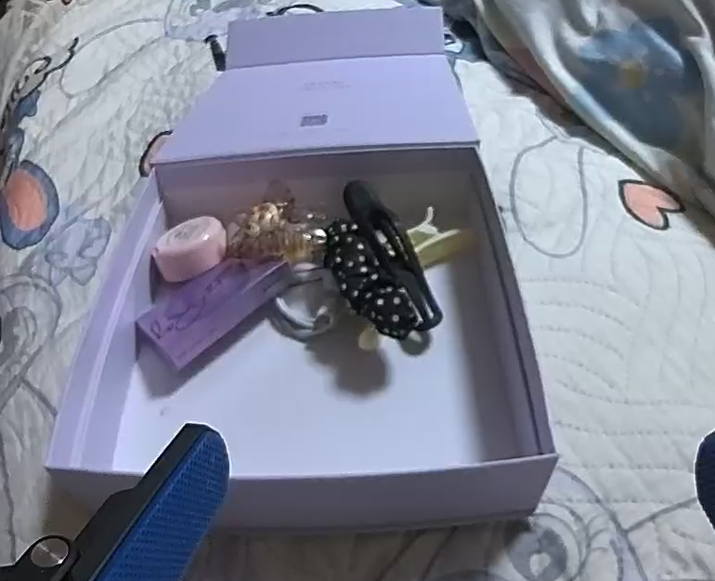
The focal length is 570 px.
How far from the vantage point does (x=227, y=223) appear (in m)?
0.40

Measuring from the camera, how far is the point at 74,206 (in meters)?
0.41

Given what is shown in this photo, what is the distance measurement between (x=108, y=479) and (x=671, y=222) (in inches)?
15.64

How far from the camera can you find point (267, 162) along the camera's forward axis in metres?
0.37

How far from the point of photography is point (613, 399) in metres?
0.29

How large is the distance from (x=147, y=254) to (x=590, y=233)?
0.30 meters

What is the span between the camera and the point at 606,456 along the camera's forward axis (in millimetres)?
268

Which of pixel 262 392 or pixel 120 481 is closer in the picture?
pixel 120 481

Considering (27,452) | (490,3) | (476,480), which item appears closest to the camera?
(476,480)

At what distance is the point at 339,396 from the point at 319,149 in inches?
6.31

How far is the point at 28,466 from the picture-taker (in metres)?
0.27

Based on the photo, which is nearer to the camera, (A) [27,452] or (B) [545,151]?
(A) [27,452]

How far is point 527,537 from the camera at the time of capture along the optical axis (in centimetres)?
24.8

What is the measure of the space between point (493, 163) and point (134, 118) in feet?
1.08

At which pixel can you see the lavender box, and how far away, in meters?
[308, 478], 0.213 meters

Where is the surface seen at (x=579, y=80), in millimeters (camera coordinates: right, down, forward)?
(198, -192, 467)

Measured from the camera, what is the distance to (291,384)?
1.013 ft

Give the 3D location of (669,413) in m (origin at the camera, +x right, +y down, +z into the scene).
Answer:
(0.170, 0.071, 0.280)
